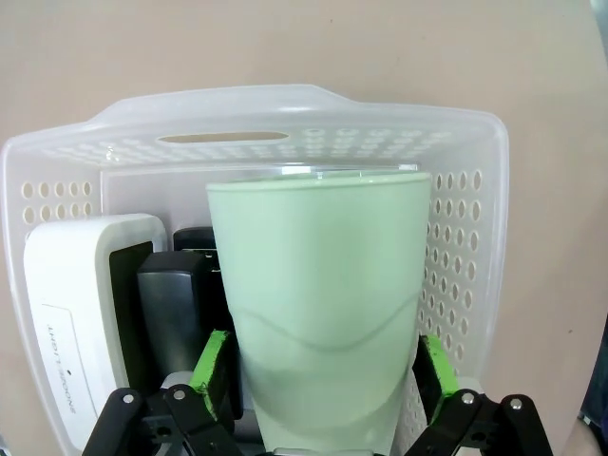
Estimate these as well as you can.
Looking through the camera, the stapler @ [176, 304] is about 13.6 cm away.
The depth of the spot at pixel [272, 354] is 10.2 cm.
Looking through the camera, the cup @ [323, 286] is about 9.0 cm away.
